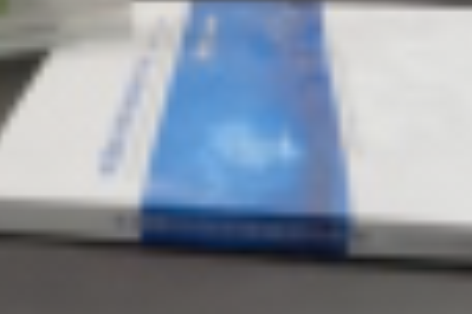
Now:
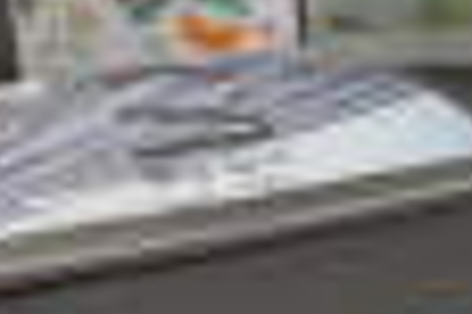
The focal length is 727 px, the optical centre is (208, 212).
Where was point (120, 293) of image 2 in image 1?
out of view
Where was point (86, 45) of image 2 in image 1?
out of view
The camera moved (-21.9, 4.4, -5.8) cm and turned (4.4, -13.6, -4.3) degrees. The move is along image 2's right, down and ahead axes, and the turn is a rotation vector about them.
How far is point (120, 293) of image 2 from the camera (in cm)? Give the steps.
Same point in image 1: out of view, so can't triangulate
Estimated depth ≈ 31.4 cm
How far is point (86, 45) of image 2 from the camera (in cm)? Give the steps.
Same point in image 1: out of view, so can't triangulate
Estimated depth ≈ 52.7 cm
